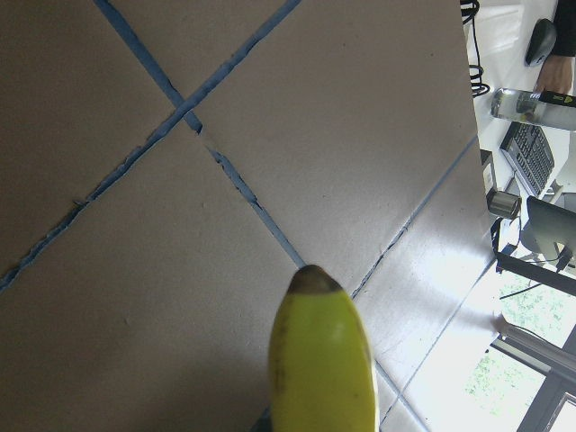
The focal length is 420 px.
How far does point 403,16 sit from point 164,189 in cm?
34.9

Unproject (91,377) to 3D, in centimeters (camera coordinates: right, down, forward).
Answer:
(-17.5, 14.1, 37.1)

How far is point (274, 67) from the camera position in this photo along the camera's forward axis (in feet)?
1.29

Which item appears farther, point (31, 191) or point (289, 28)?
point (289, 28)

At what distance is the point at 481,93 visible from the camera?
0.75m

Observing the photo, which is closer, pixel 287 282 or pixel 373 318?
pixel 287 282

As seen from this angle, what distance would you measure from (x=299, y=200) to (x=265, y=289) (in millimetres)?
112

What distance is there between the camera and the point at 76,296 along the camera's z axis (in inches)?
13.27

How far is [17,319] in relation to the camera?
31.2 cm

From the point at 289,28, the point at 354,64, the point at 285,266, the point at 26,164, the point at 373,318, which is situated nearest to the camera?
the point at 26,164

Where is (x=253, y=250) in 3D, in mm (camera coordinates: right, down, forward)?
(-38, 35, 455)

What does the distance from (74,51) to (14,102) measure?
0.165 feet

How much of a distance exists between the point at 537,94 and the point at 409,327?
573mm

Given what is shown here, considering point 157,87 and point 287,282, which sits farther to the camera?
point 287,282

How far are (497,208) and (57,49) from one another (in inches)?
36.57

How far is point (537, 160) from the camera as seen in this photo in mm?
1249

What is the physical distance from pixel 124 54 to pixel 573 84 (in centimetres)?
116.5

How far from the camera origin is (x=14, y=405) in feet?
1.09

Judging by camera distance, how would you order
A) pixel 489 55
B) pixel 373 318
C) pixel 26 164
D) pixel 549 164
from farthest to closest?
pixel 549 164, pixel 489 55, pixel 373 318, pixel 26 164

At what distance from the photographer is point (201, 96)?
0.35 meters

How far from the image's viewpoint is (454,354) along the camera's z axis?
1.06 m

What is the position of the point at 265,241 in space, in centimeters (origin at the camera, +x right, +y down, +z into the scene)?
(-2.5, 2.6, 46.4)

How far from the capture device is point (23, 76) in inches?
10.42
